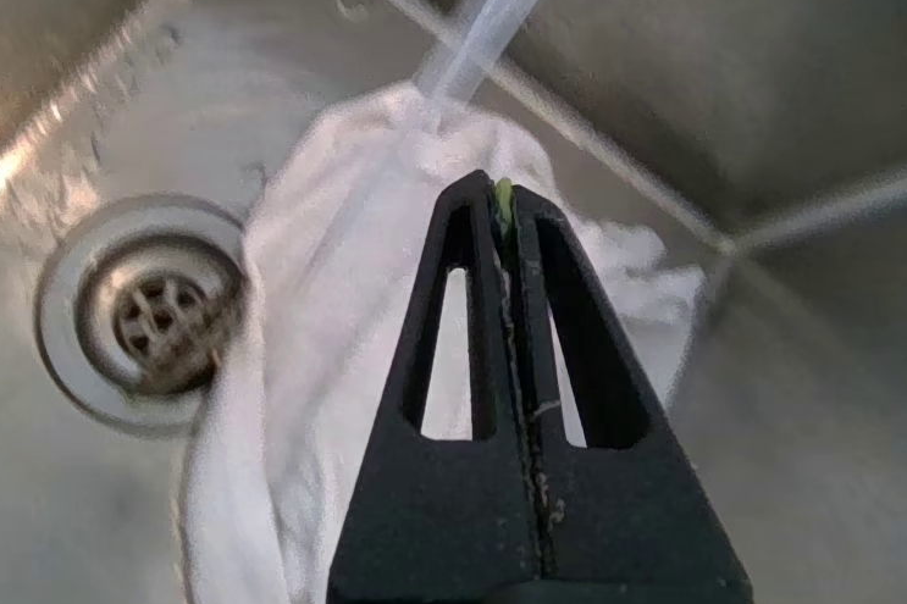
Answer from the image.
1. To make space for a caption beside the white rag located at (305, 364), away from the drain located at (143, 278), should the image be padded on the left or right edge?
Right
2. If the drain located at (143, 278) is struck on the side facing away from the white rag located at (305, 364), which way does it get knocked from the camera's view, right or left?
Right
